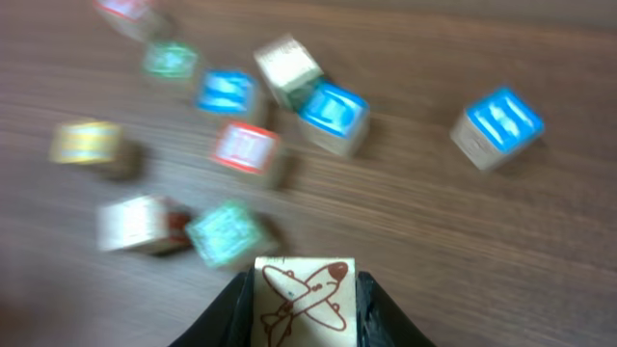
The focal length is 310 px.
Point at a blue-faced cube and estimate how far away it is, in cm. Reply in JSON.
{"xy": [229, 100], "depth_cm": 20.7}
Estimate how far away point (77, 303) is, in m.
0.203
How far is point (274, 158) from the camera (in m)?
0.202
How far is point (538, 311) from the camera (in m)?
0.166
